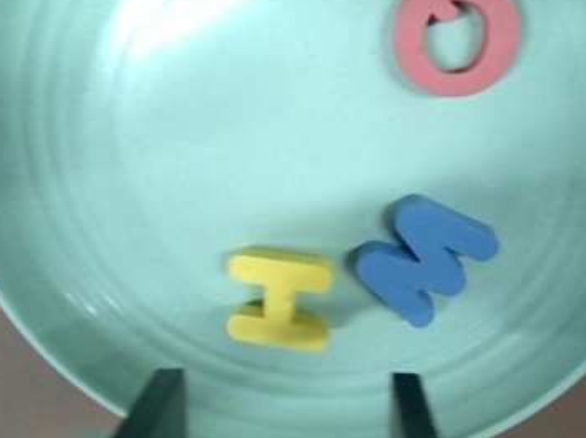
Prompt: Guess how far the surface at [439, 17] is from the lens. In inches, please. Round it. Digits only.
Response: 6

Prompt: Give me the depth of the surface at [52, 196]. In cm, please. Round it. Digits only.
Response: 20

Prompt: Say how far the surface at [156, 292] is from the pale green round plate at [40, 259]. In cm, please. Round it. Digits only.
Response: 4

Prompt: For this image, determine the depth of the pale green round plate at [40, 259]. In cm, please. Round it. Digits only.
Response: 20

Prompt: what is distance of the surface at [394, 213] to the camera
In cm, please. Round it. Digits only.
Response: 20

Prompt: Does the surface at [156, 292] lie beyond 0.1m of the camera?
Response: yes

